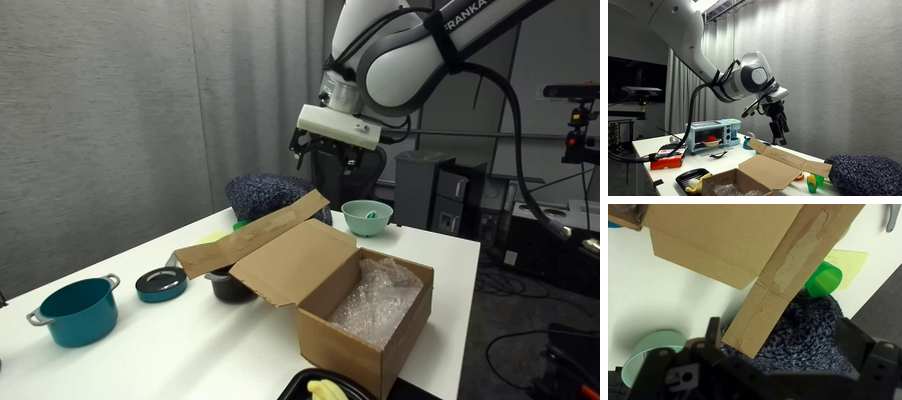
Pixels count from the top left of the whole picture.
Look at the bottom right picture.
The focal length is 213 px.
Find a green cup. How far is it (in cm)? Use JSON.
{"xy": [824, 279], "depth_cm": 47.0}
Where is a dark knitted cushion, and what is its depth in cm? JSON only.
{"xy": [795, 337], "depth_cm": 43.4}
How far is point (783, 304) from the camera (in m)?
0.300
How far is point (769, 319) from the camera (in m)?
0.309
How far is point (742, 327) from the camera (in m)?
0.322
